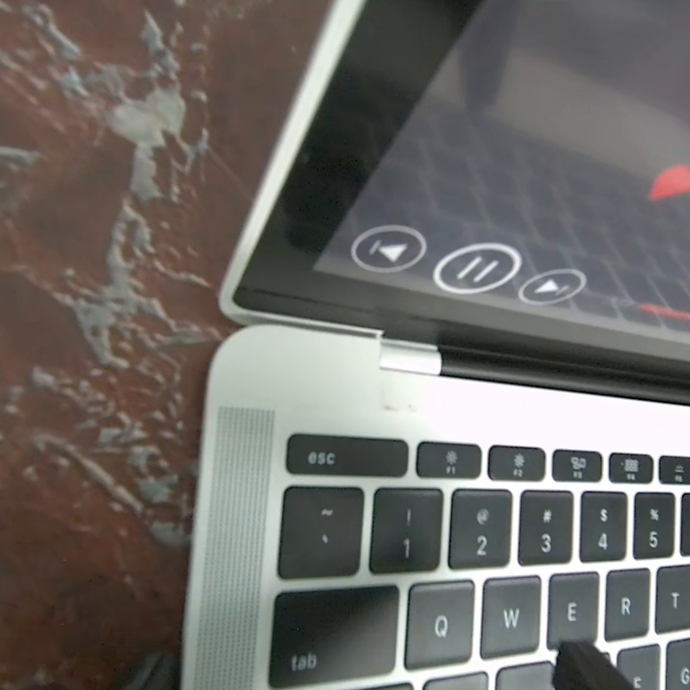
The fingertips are 20 mm off the table.
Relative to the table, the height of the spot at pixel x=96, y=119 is 0 mm.
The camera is 109 mm above the table.
